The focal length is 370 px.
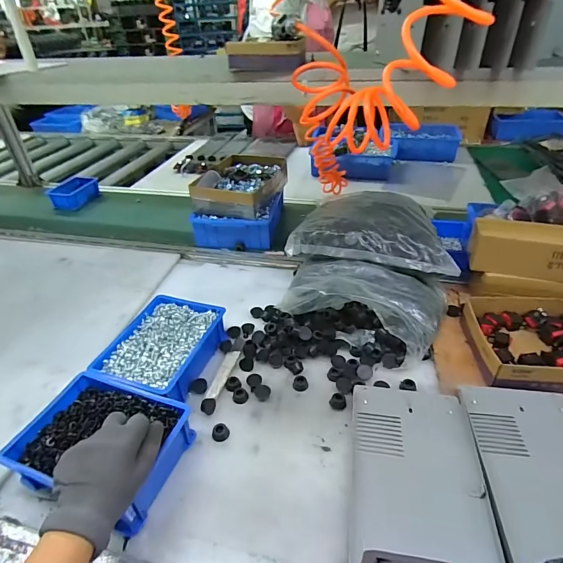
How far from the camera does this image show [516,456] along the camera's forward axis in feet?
1.562

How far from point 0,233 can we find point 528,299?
1.363m

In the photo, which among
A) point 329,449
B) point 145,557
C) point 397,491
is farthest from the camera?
point 329,449

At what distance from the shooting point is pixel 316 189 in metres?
1.254

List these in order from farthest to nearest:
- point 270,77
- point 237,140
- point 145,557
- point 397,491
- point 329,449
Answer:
point 237,140 > point 270,77 > point 329,449 > point 397,491 > point 145,557

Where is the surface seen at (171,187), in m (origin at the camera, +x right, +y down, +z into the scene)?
(-0.409, -0.350, 1.374)

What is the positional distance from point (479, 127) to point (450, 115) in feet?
0.474

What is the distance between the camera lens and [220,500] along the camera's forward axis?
469mm

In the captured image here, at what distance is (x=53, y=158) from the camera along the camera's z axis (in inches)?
74.18

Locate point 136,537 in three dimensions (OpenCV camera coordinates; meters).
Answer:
(-0.168, 0.298, 0.430)

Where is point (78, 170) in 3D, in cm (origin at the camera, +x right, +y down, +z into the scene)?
(-95.4, -52.2, 174.1)

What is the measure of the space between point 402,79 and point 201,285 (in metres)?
0.559

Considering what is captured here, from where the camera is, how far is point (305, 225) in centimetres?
75.9

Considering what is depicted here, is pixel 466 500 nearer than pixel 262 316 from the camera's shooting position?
Yes

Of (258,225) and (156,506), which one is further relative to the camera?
(258,225)

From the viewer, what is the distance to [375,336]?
0.656 m

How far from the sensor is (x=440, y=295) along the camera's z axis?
698mm

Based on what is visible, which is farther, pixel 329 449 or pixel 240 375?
pixel 240 375

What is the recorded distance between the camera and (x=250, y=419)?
22.06 inches

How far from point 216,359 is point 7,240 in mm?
804

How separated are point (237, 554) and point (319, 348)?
0.317 meters

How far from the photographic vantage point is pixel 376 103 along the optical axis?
0.557 metres

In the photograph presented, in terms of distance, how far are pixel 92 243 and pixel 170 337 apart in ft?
1.796
